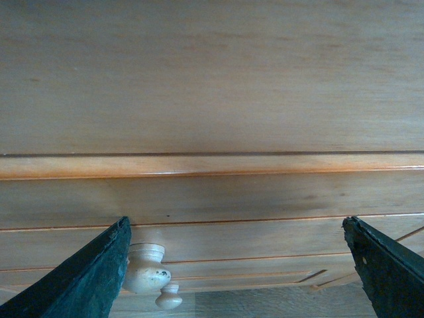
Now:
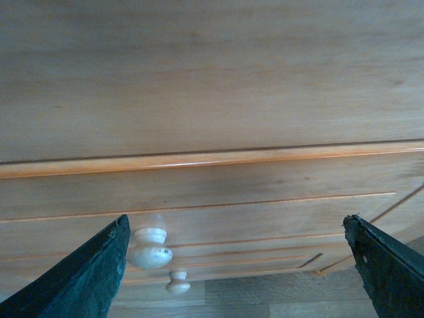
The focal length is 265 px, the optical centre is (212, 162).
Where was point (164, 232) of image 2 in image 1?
[163, 248]
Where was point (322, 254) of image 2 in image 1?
[326, 270]
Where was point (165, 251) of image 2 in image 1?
[164, 272]
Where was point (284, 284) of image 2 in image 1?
[278, 298]
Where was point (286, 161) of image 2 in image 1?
[325, 174]
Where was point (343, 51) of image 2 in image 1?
out of view
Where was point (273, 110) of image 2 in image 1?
[327, 108]
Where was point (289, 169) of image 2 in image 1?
[325, 184]
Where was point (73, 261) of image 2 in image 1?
on the gripper
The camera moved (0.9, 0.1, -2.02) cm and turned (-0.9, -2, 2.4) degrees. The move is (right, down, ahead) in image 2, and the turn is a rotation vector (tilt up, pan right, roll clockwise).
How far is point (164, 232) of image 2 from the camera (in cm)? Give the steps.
Same point in image 1: (163, 248)
Lens distortion: small
Without the rotation = (163, 248) rotated by (0.9, 2, -2.4) degrees = (176, 245)
Parallax in y = 245 − 232 = 13 px
Pixels from centre = 245 − 162 = 83 px
Depth = (focal length × move down − pixels from centre × move ahead) ÷ parallax = (265 × 0.1 − 83 × (-2.02)) ÷ 13 = (26.5 − (-167.66)) ÷ 13 = 194.16 ÷ 13 = 14.9 cm
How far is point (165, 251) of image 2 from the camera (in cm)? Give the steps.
Same point in image 1: (164, 272)
Lens distortion: small
Without the rotation = (164, 272) rotated by (0.9, 2, -2.4) degrees = (178, 268)
Parallax in y = 268 − 251 = 17 px
Pixels from centre = 268 − 162 = 106 px
Depth = (focal length × move down − pixels from centre × move ahead) ÷ parallax = (265 × 0.1 − 106 × (-2.02)) ÷ 17 = (26.5 − (-214.12)) ÷ 17 = 240.62 ÷ 17 = 14.2 cm
